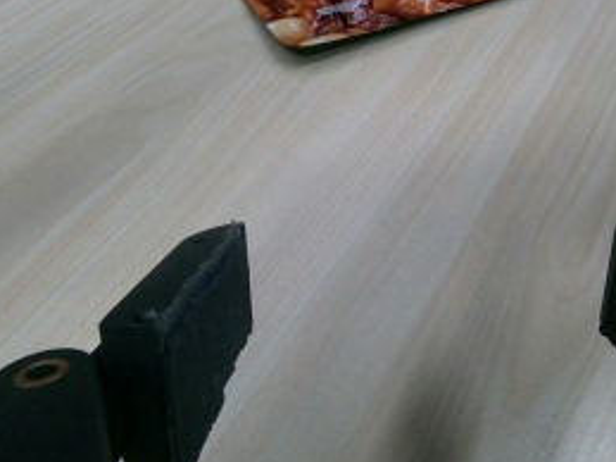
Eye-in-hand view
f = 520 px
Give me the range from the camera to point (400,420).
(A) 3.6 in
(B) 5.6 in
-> B
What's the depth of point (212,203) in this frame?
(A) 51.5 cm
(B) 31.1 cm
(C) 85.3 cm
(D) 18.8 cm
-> D
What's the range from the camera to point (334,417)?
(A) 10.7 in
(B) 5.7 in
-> B
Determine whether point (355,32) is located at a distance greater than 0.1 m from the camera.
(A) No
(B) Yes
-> B
